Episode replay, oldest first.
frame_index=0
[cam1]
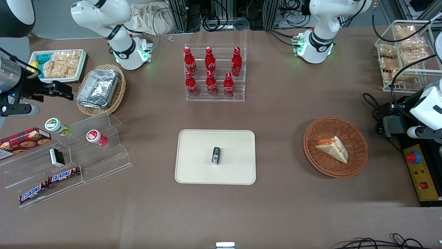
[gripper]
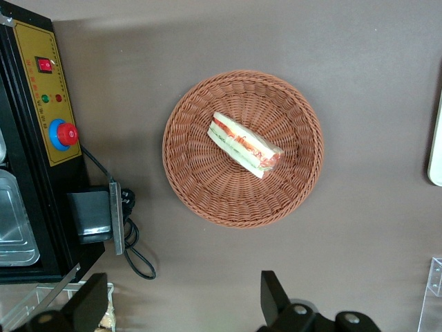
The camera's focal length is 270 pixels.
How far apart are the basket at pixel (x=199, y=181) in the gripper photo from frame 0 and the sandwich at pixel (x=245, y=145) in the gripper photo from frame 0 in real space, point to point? 0.16 m
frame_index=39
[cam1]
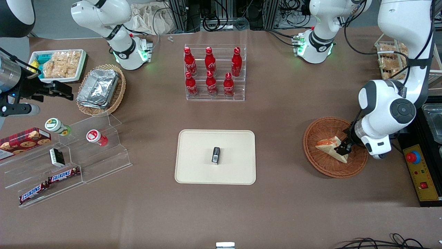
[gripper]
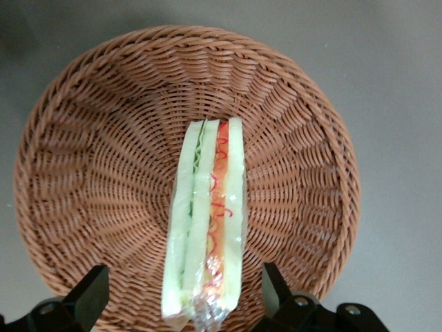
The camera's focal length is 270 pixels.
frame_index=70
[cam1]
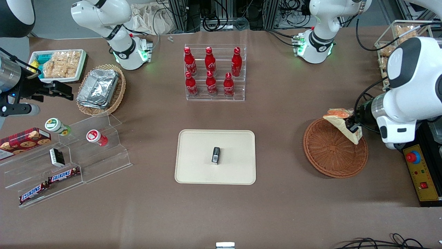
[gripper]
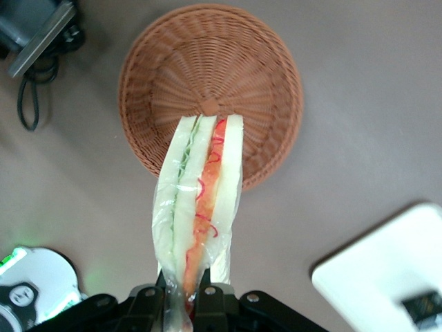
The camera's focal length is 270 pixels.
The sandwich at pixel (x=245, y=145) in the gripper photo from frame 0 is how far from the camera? 0.44 m
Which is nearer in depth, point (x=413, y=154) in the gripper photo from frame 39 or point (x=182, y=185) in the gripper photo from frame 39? point (x=182, y=185) in the gripper photo from frame 39
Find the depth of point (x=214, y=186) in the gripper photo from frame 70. 0.16 m
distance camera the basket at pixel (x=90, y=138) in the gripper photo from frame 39 0.25 m
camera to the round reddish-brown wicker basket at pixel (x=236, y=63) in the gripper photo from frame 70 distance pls 0.43 m
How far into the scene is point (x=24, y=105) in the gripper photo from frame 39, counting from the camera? 0.27 m
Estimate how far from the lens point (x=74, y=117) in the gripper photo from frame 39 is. 0.23 m
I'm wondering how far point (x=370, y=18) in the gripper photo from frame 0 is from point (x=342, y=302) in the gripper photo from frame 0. 0.60 m
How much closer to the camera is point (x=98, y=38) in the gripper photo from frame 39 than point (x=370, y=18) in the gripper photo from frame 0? 0.21 m
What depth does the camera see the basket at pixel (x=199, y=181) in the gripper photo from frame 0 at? 0.55 m
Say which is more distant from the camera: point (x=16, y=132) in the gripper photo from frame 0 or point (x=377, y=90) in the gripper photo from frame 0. point (x=377, y=90) in the gripper photo from frame 0
